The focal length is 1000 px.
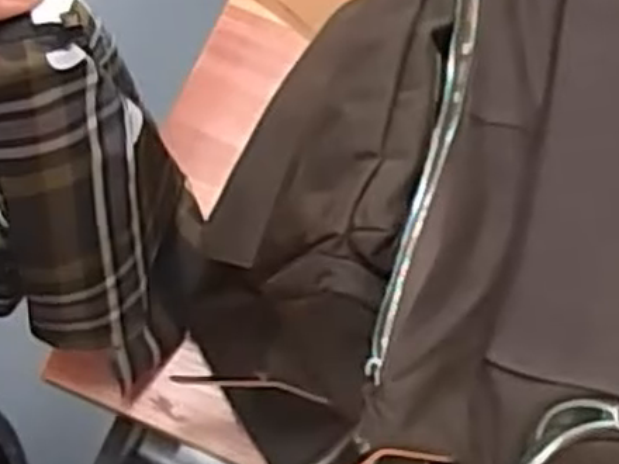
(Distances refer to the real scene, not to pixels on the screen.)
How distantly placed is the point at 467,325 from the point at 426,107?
0.12 meters

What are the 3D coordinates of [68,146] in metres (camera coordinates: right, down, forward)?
(-0.111, -0.039, 0.454)

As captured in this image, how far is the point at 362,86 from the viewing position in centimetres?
52.7

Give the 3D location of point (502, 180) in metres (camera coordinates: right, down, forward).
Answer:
(0.093, -0.025, 0.487)

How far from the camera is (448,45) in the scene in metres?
0.54

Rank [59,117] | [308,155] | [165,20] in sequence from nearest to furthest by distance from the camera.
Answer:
[59,117] → [308,155] → [165,20]

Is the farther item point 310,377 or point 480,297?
point 310,377

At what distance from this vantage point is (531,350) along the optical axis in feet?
1.57

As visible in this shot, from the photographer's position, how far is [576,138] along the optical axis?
49.3 centimetres

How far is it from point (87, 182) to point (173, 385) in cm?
21.0

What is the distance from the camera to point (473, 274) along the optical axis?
1.579 ft

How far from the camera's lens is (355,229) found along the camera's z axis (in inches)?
19.01

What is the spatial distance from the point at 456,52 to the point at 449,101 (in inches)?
1.04

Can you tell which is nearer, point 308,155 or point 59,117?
point 59,117

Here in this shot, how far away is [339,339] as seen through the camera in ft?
1.70

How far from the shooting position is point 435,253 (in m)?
0.49

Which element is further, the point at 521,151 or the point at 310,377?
the point at 310,377

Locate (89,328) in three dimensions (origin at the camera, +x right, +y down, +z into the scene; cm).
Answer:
(-12.4, 5.4, 55.8)

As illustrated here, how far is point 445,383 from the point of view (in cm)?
47.2

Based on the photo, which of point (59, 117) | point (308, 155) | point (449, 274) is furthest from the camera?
point (308, 155)

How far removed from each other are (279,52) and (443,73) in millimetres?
229

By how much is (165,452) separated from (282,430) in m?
0.19

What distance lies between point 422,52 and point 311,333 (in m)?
0.16
